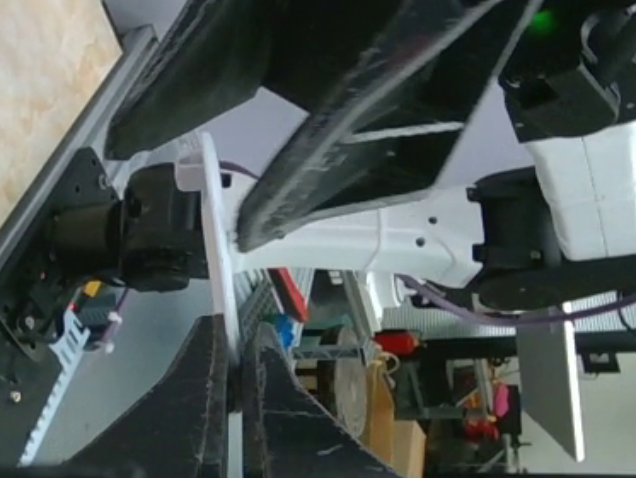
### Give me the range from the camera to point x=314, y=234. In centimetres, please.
The depth is 52.7 centimetres.

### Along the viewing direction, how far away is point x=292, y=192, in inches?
Depth: 6.9 inches.

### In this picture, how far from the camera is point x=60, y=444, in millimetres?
567 millimetres.

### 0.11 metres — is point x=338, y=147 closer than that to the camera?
No.

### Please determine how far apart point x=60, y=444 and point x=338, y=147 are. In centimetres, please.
My estimate is 47.5 centimetres.

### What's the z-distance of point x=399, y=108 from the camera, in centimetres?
Close to 20.5 centimetres.

